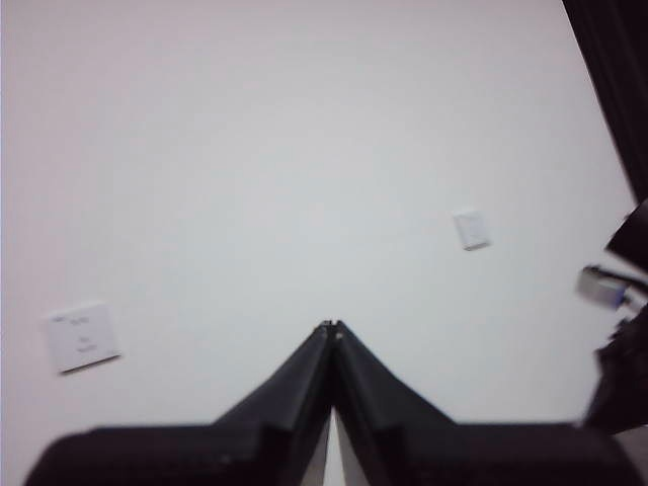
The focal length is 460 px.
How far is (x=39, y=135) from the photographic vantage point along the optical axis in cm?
73.6

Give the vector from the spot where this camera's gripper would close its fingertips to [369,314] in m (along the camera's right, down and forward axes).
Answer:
(0.068, 0.101, 0.724)

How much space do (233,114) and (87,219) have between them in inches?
12.18

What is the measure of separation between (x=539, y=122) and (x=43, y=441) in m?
1.10

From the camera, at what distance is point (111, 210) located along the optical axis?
0.75m

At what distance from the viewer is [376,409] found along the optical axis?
83mm

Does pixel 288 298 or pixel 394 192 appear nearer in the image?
pixel 288 298

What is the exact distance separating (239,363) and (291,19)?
677 millimetres

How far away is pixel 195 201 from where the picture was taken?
2.604 feet

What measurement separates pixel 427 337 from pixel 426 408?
0.82 meters

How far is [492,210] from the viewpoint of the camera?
0.97 meters

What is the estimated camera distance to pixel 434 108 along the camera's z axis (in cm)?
98.3

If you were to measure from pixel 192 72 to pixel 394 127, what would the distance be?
404 millimetres

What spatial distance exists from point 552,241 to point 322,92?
577 millimetres

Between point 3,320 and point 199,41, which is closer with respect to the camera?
point 3,320

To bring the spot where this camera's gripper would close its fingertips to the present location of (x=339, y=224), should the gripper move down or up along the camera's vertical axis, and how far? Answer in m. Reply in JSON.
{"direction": "up", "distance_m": 0.067}

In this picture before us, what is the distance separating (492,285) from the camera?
935 millimetres

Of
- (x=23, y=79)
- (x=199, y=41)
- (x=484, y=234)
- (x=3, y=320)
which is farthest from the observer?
(x=484, y=234)

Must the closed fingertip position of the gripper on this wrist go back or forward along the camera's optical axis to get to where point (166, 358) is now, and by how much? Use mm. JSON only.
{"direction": "forward", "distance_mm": 598}

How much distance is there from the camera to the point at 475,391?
34.39 inches

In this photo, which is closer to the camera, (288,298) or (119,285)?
(119,285)

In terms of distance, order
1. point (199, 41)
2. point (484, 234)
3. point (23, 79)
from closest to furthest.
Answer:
point (23, 79) < point (199, 41) < point (484, 234)

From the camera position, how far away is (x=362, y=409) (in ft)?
0.28

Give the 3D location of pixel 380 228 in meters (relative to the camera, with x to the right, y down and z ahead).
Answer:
(0.095, -0.030, 0.895)

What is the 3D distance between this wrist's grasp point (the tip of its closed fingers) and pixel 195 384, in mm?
666

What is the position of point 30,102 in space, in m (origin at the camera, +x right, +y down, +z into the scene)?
(-0.484, -0.227, 0.743)

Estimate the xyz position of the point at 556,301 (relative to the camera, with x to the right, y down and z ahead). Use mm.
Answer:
(467, 120, 960)
